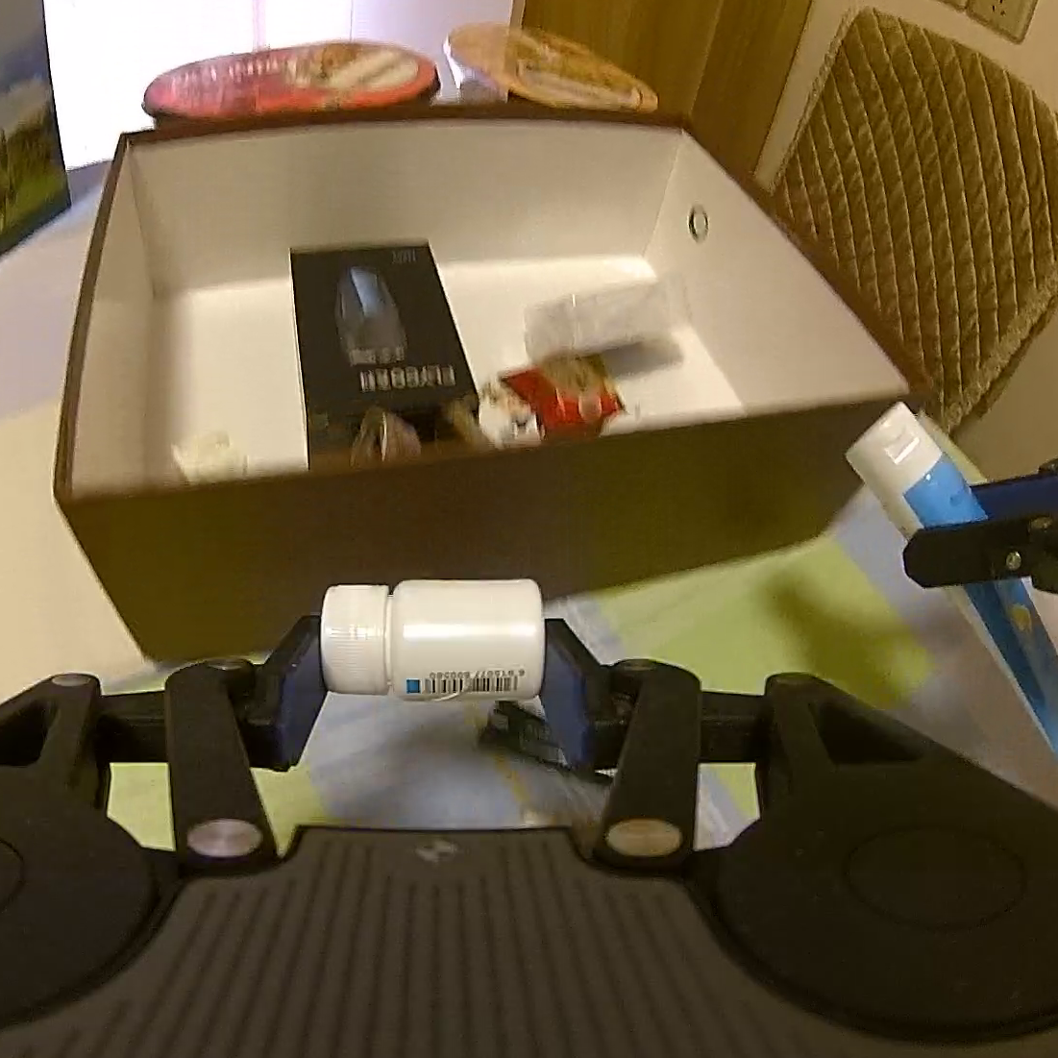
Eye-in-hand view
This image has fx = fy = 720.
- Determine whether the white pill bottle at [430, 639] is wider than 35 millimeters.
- No.
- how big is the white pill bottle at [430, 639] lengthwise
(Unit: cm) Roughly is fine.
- 4 centimeters.
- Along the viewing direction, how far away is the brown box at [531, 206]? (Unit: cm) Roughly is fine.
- 43 centimeters.
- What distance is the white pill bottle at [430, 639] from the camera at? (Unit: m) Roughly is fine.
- 0.14 meters.
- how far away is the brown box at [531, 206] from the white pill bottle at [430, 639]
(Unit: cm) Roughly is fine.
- 36 centimeters.
